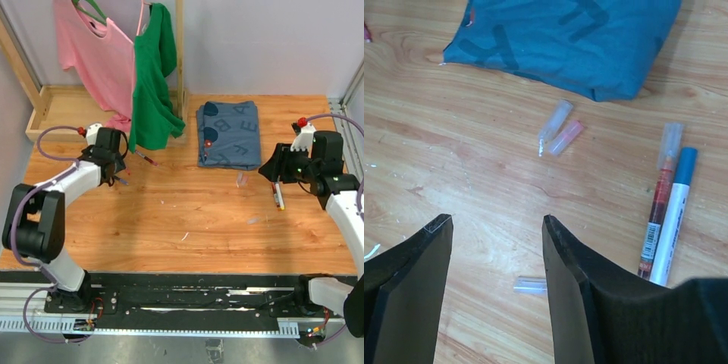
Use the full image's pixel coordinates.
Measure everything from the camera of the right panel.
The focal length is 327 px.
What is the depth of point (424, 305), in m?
0.101
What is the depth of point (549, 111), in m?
0.322
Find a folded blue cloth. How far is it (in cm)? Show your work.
Location: (572, 38)
Endpoints: (443, 51), (659, 51)
Size in pixels = 659 - 443 = 216 px
Actual size ≈ 19.4 cm
Depth = focal length × actual size / size in pixels = 327 × 19.4 / 216 = 29.4 cm
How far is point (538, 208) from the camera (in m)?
0.319
